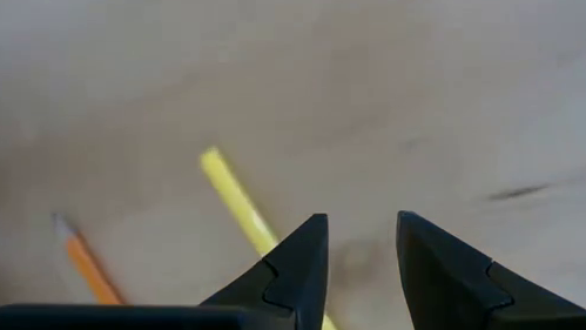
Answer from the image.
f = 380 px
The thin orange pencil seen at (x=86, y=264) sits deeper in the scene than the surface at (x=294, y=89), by 3.5 cm.
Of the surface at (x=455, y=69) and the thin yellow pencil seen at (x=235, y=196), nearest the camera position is the surface at (x=455, y=69).
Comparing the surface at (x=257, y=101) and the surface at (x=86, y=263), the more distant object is the surface at (x=86, y=263).
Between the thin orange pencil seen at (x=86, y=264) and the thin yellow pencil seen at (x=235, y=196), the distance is 8.9 cm.
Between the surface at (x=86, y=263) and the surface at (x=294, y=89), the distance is 13.8 cm.
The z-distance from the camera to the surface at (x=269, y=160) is 17.3 cm.
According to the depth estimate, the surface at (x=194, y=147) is 17.6 cm from the camera.
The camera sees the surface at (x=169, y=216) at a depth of 18.7 cm.
